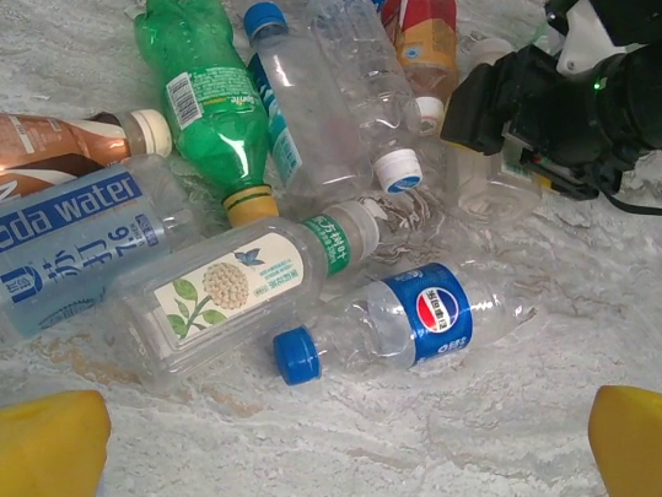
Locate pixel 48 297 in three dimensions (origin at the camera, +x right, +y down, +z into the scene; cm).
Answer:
(-12.7, 2.2, 21.8)

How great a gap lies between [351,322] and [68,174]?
0.561 ft

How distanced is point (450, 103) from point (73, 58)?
266 mm

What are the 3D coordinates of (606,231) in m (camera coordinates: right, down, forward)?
(0.260, -0.016, 0.448)

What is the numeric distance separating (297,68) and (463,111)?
4.61 inches

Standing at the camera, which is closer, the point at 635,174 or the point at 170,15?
the point at 170,15

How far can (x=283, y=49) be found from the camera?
323 millimetres

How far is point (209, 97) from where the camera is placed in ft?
0.917

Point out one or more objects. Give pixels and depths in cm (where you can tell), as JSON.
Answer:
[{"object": "blue Pepsi label", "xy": [426, 320], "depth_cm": 27.4}, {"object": "green bottle", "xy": [211, 100], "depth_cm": 27.9}, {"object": "soda water bottle", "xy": [58, 247]}]

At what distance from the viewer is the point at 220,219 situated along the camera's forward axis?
1.037ft

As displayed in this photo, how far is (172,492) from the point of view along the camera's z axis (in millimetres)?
249

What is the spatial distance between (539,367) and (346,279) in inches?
6.43

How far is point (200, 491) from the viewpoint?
0.831ft

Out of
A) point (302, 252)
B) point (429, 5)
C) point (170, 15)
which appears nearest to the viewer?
point (302, 252)

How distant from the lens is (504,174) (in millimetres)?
357

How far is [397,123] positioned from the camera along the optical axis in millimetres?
337

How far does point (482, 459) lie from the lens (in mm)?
315

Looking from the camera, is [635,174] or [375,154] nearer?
[375,154]
